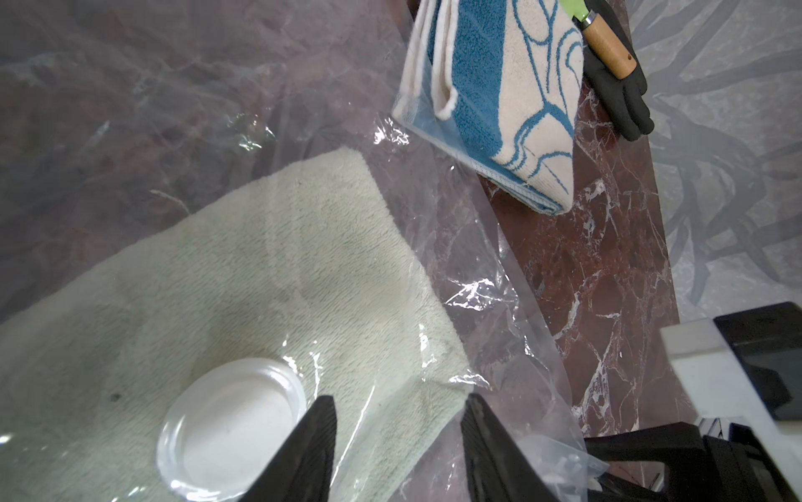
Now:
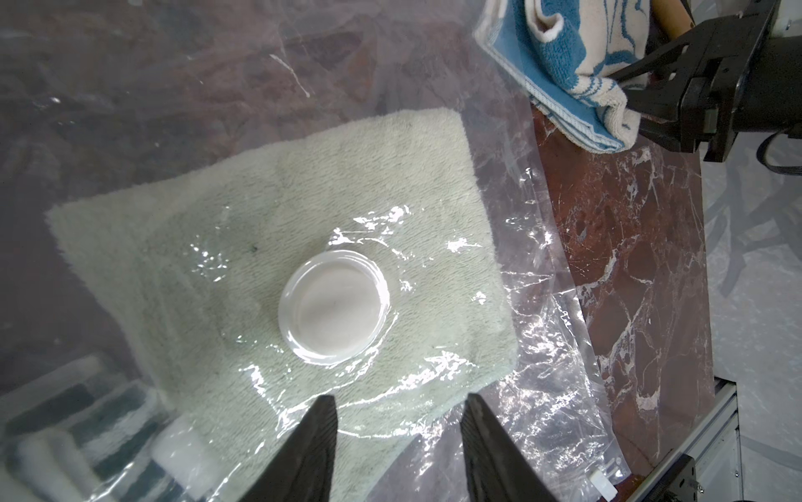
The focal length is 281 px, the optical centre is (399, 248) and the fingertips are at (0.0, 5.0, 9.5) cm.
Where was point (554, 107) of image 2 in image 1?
[490, 174]
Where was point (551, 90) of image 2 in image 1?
[481, 160]
